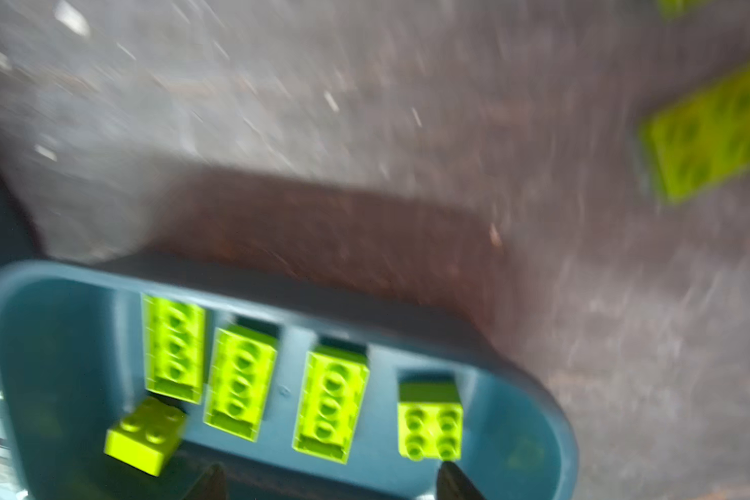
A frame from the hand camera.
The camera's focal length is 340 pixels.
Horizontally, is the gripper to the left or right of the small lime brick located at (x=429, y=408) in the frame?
Left.
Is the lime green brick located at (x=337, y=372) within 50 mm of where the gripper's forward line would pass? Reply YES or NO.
YES.
